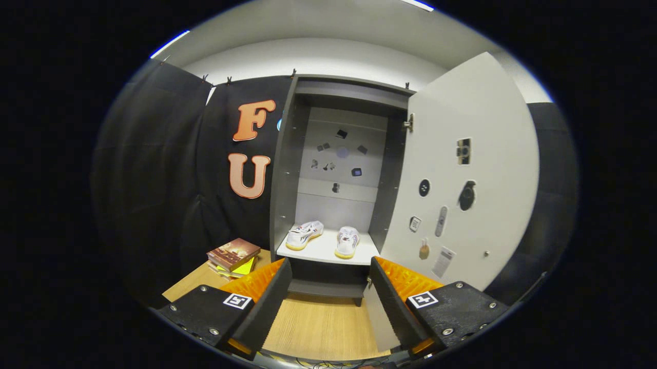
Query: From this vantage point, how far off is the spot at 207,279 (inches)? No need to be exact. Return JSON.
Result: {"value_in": 20}
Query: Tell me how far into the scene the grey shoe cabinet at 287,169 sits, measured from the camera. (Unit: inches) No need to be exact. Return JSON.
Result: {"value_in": 19}
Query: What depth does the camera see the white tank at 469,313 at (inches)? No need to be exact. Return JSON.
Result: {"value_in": null}
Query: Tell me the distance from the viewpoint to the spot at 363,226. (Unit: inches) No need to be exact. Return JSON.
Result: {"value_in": 29}
